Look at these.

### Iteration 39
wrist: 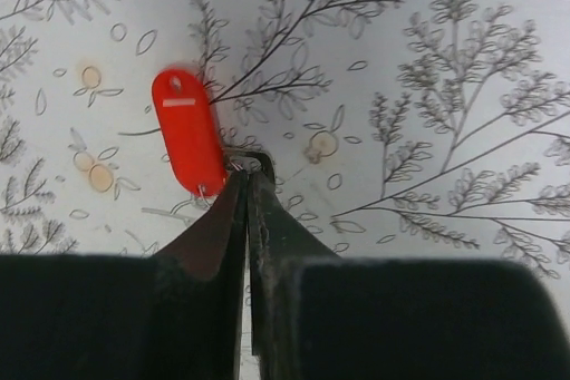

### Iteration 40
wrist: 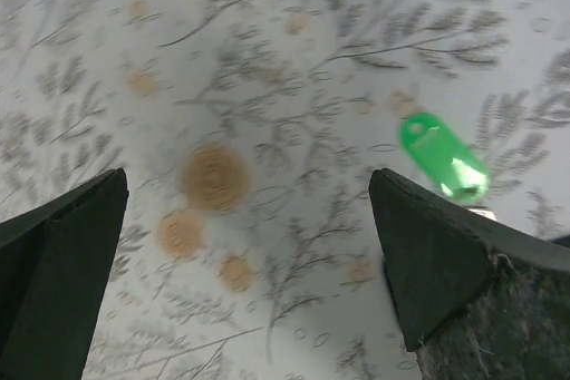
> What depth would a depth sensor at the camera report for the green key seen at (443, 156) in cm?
Estimated at 21.1 centimetres.
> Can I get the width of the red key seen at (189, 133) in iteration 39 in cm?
1.9 centimetres or so.
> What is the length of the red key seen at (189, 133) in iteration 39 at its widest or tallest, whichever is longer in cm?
Estimated 4.9 centimetres.
